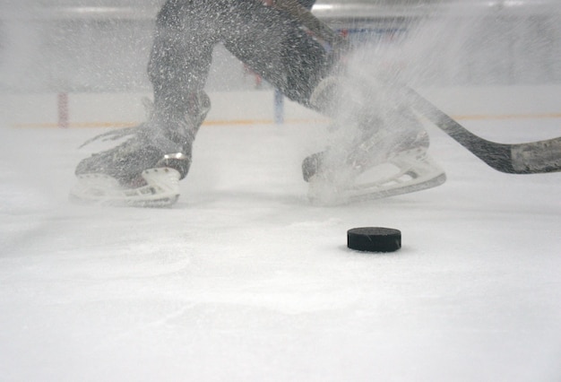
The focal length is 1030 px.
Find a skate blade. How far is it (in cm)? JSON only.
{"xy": [382, 186], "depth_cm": 200.0}
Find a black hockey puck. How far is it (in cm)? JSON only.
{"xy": [374, 239], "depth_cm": 155.8}
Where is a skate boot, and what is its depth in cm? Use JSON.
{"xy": [370, 153], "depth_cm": 196.1}
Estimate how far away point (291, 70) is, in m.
2.03
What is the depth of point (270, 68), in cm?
204.6
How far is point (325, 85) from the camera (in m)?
2.00
